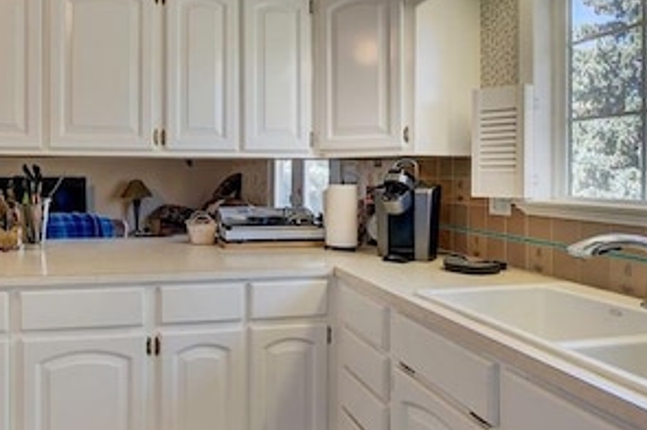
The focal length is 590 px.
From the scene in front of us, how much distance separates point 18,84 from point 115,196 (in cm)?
125

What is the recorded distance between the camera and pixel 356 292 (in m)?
2.06

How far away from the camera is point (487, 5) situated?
92.3 inches

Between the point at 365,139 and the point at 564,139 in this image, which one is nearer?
the point at 564,139

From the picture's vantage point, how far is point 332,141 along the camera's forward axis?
8.43 ft

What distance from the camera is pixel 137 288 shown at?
2.01 m

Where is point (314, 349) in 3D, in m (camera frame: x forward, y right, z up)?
(2.25, -0.05, -0.49)

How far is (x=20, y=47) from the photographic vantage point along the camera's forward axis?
7.18 feet

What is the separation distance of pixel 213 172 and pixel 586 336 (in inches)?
90.9

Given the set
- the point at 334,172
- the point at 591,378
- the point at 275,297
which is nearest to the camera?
the point at 591,378

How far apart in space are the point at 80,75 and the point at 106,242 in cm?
85

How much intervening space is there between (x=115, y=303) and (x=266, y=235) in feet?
2.76

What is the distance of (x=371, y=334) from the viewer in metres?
1.94

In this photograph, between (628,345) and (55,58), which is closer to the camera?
(628,345)

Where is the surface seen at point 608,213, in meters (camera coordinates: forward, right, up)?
(1.81, 0.82, 0.02)

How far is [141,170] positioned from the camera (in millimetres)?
3441

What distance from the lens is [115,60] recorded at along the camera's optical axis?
7.59 feet

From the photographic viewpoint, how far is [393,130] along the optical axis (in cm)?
241

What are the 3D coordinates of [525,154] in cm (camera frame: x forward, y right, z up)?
(208, 68, 22)

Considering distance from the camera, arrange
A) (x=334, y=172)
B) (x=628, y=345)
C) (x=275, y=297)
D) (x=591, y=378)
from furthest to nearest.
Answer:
(x=334, y=172)
(x=275, y=297)
(x=628, y=345)
(x=591, y=378)

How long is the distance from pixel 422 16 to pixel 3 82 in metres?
1.69

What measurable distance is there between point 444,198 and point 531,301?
782mm

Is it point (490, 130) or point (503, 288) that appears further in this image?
point (490, 130)
